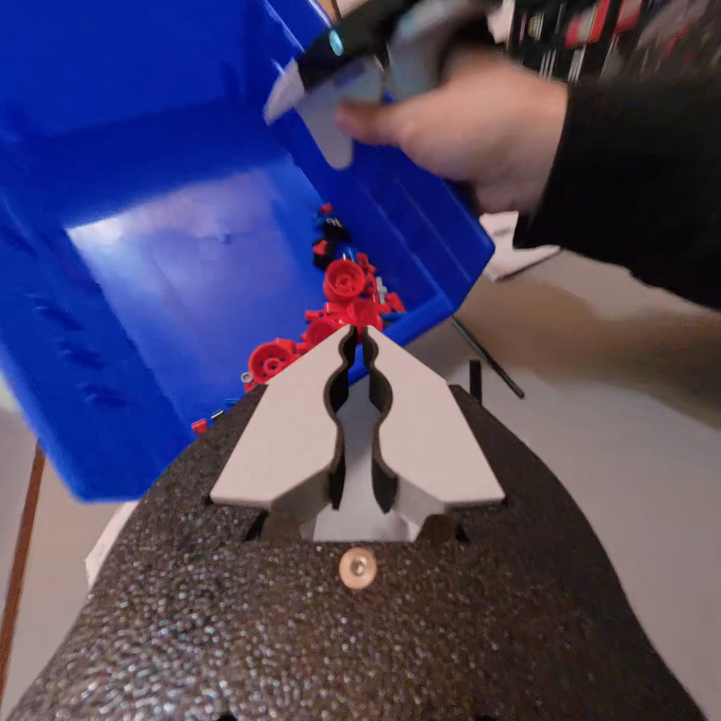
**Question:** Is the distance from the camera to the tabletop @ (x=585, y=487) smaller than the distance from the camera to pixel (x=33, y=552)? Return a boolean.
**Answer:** True

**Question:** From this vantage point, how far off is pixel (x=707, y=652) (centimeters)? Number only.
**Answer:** 13.5

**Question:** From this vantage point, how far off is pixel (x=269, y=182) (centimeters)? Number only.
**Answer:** 26.2

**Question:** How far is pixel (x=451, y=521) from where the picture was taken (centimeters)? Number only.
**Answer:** 6.1

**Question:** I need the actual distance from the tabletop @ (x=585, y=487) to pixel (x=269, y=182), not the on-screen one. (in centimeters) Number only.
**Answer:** 32.3

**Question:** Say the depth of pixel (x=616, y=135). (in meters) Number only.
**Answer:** 0.128

